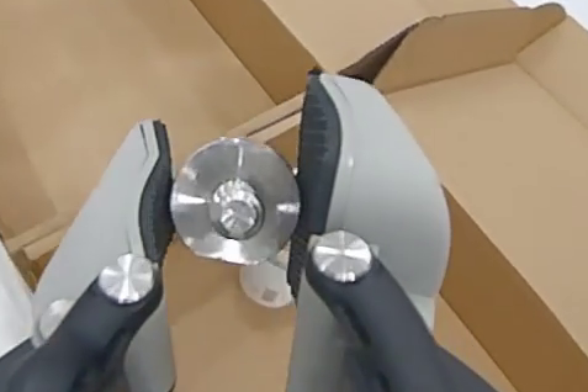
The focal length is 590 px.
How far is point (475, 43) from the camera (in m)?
0.422
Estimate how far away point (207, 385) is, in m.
0.323
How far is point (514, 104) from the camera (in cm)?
43.8
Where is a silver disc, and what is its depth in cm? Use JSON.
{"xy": [234, 195], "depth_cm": 11.3}
